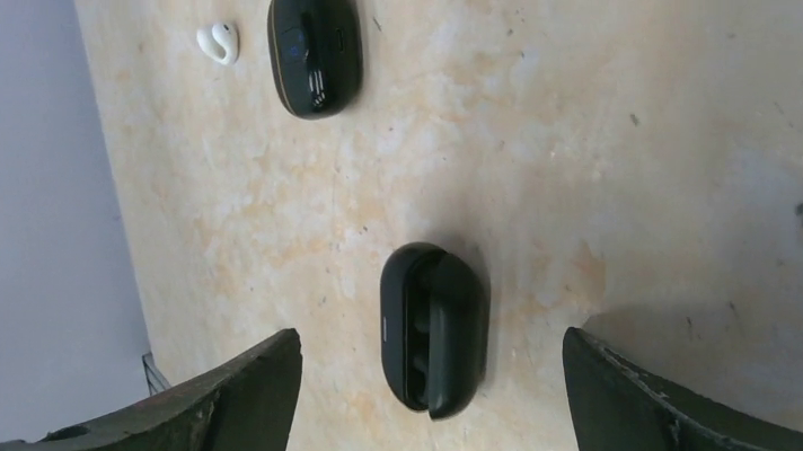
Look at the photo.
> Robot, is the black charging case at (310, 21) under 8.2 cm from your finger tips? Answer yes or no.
no
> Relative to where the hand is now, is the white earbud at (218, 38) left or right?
left
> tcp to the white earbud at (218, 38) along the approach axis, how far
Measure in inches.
7.6 in
